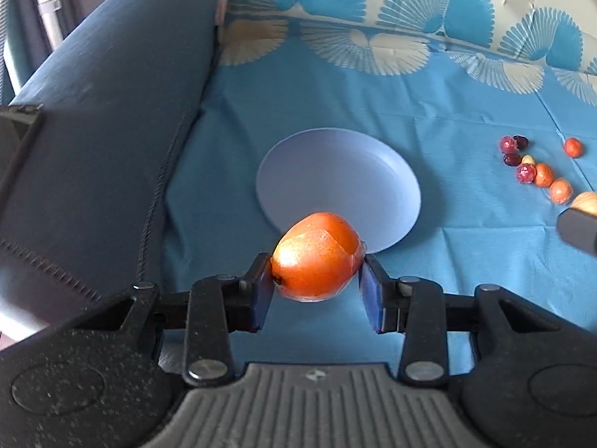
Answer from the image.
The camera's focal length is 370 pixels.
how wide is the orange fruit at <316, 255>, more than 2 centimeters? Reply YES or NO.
YES.
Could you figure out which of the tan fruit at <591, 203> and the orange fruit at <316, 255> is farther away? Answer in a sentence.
For the tan fruit at <591, 203> versus the orange fruit at <316, 255>, the deeper object is the tan fruit.
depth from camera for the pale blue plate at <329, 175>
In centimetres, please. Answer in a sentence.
The distance from the camera to the pale blue plate at <329, 175> comes out to 47.8 centimeters.
